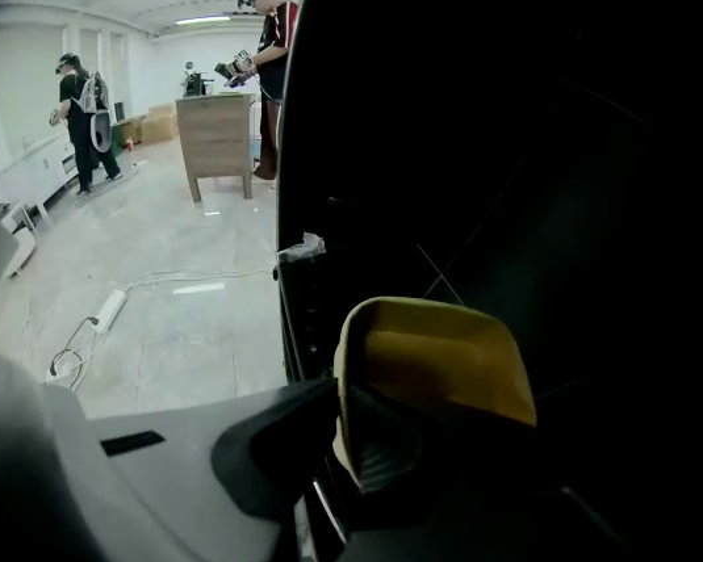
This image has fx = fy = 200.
Q: How far away from the viewer does the spot at (273,233) sit? Use cm. Round it.
A: 118
Q: How far away from the viewer does the spot at (245,116) sit? Use cm. Round it.
A: 92
Q: How far away from the viewer does the spot at (222,240) sit? Use cm. Round it.
A: 104
Q: How far away from the viewer does the spot at (217,318) sit? Use cm. Round it.
A: 76
Q: How far away from the viewer does the spot at (216,185) sit? Use cm. Round it.
A: 140
Q: How far away from the viewer does the spot at (214,154) sit? Use cm. Round it.
A: 101
Q: Camera distance of the spot at (226,171)? Use cm. Round it.
A: 113
